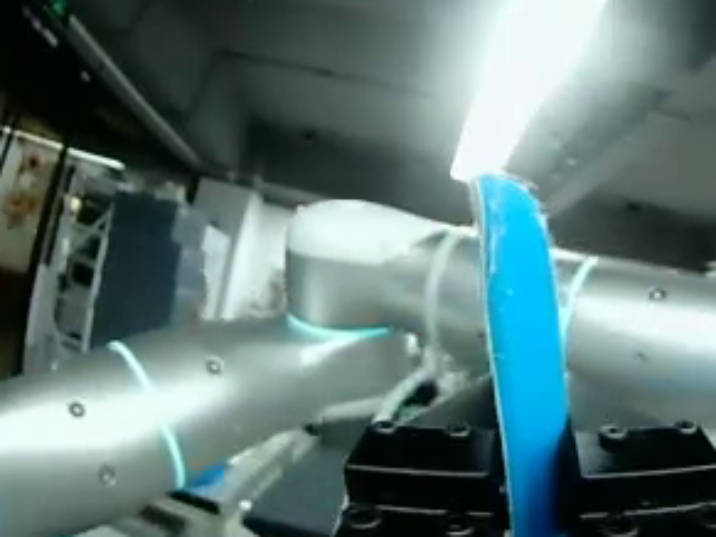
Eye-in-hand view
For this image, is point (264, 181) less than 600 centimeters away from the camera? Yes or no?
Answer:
yes
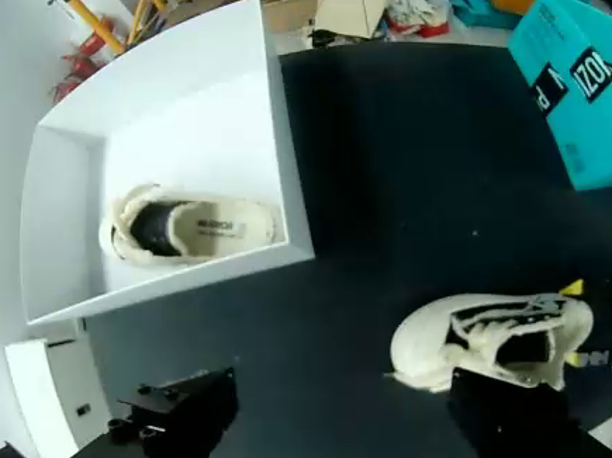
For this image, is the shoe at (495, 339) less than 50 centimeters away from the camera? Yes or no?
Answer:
yes
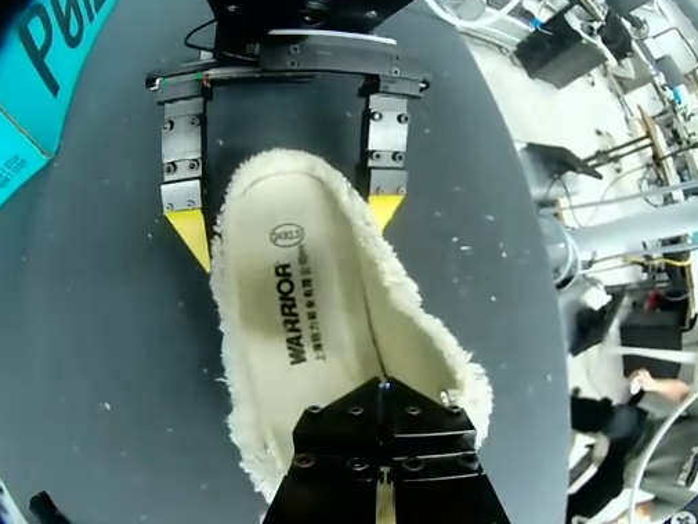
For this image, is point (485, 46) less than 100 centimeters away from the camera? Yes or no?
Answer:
no
